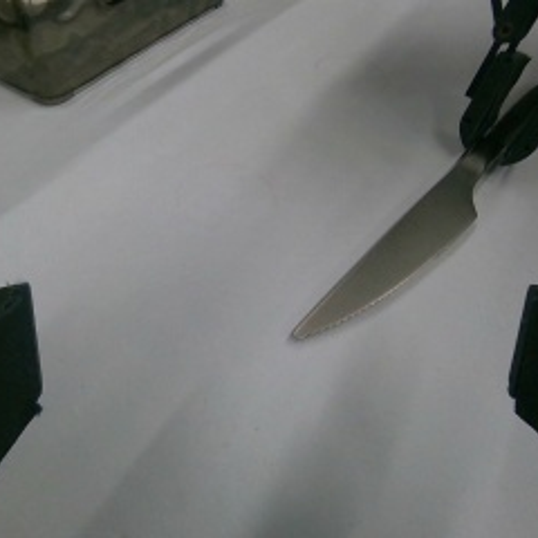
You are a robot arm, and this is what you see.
Query: Splitting the image down the middle, would the left piece hold more or less of the blade than the right piece?
Result: less
Query: If this photo were printed as a transparency, would the blade appear on the right or left when viewed face-down?
Result: left
